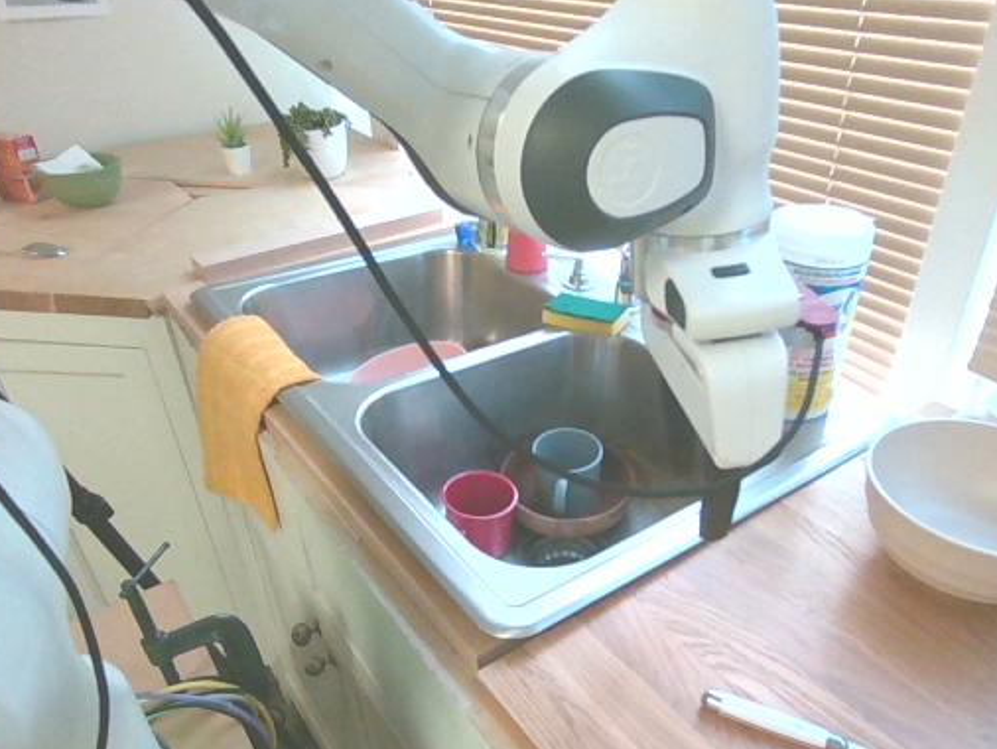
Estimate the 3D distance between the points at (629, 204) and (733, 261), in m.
0.091
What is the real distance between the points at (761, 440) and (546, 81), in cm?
22.3
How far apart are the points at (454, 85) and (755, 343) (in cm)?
21.6
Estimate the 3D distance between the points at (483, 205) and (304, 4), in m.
0.125
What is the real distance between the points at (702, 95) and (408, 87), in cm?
15.9
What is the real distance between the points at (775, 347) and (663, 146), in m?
0.126
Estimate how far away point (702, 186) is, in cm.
39.2
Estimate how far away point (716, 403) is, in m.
0.433
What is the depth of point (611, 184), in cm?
36.7
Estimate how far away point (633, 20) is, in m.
0.370
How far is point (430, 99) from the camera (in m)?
0.428
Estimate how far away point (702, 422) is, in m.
0.476
